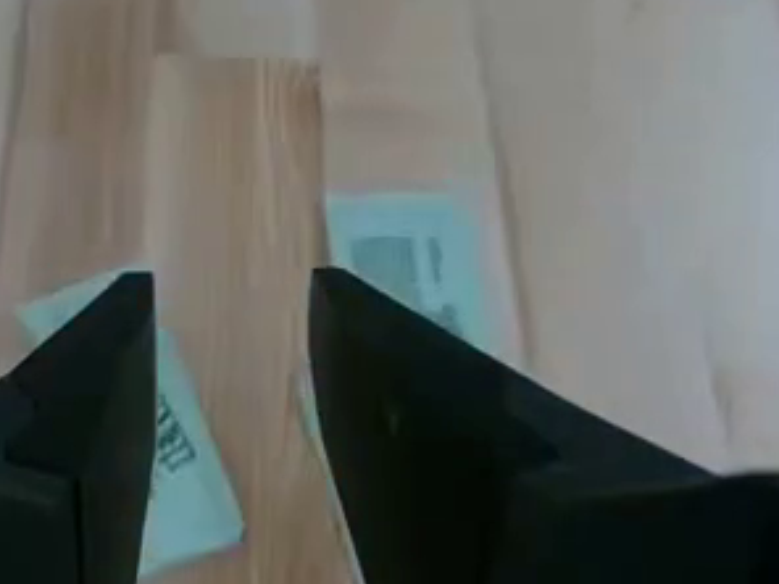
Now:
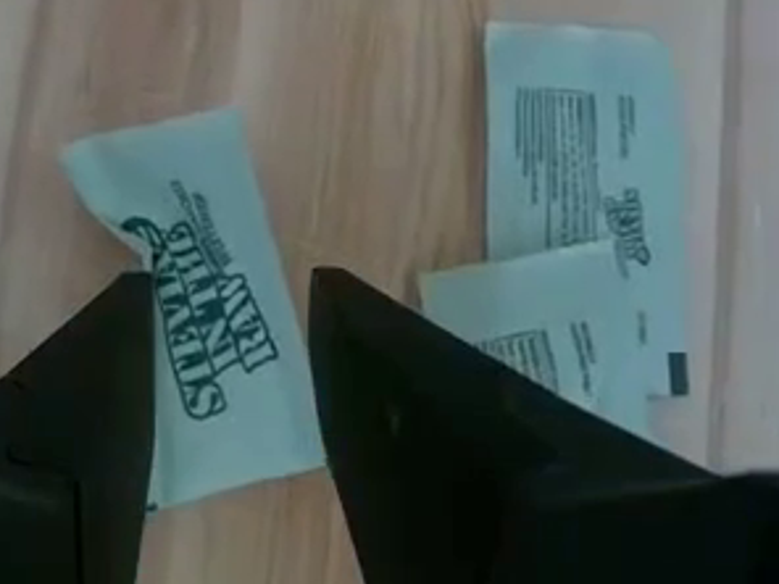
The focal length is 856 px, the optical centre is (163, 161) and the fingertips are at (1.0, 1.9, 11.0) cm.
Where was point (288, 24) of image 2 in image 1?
[180, 212]
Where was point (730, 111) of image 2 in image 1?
[511, 243]
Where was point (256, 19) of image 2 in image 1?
[156, 210]
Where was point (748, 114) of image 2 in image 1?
[524, 244]
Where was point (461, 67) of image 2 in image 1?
[309, 230]
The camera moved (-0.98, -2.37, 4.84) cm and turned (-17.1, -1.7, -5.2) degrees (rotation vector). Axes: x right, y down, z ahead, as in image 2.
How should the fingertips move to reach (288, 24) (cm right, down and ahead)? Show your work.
Match in image 1: (180, 212)
Lens distortion: small
Corrected for the turn = (180, 212) rotated by (17.1, 1.7, 5.2) degrees = (213, -45)
Shift in x = 213 - 288 = -75 px
Pixels from centre = 213 - 163 = 50 px
Depth = (focal length * move right - pixels from centre * move ahead) / shift = (856 * (-0.98) - 50 * 4.84) / (-75) = (-838.88 - 242) / (-75) = -1080.88 / (-75) = 14.4 cm
Right of the camera = (x - centre x) * depth / focal length = (288 - 163) * 14.4 / 856 = 2.1 cm
Down from the camera = (y - centre y) * depth / focal length = (24 - 161) * 14.4 / 856 = -2.3 cm
From the fingertips = (right, down, depth) - fingertips = (2.1, -2.3, 14.4) - (1.0, 1.9, 11.0) = (1.1, -4.2, 3.4) cm
Would closing now pinch that exact spot? no
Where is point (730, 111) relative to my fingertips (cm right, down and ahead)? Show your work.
Match in image 1: (511, 243)
Lens distortion: small
Corrected for the turn = (511, 243) rotated by (17.1, 1.7, 5.2) degrees = (548, 18)
Shift in x = 548 - 730 = -182 px
Pixels from centre = 548 - 163 = 385 px
Depth = (focal length * move right - pixels from centre * move ahead) / shift = (856 * (-0.98) - 385 * 4.84) / (-182) = (-838.88 - 1863.4) / (-182) = -2702.28 / (-182) = 14.8 cm
Right of the camera = (x - centre x) * depth / focal length = (730 - 163) * 14.8 / 856 = 9.8 cm
Down from the camera = (y - centre y) * depth / focal length = (111 - 161) * 14.8 / 856 = -0.9 cm
From the fingertips = (right, down, depth) - fingertips = (9.8, -0.9, 14.8) - (1.0, 1.9, 11.0) = (8.8, -2.8, 3.8) cm
Would closing now pinch that exact spot? no
